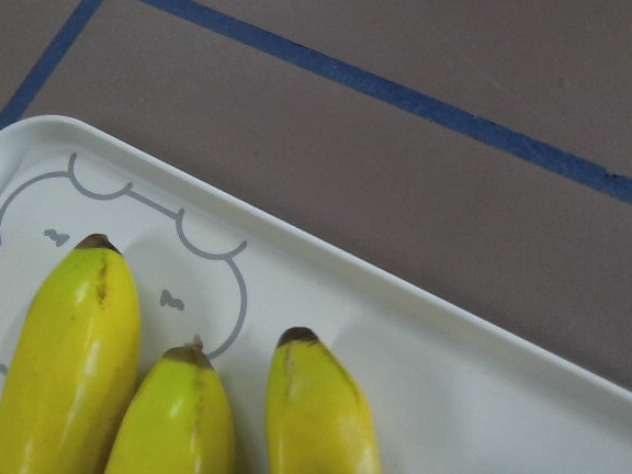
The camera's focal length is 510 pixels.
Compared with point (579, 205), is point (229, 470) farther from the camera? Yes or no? No.
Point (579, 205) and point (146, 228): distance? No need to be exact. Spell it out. Seventeen centimetres.
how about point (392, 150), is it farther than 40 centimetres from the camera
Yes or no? No.
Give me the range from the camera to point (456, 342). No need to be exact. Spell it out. Eighteen centimetres.
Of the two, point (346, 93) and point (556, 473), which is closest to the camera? Point (556, 473).
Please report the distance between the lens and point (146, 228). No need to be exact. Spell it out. Twenty centimetres.
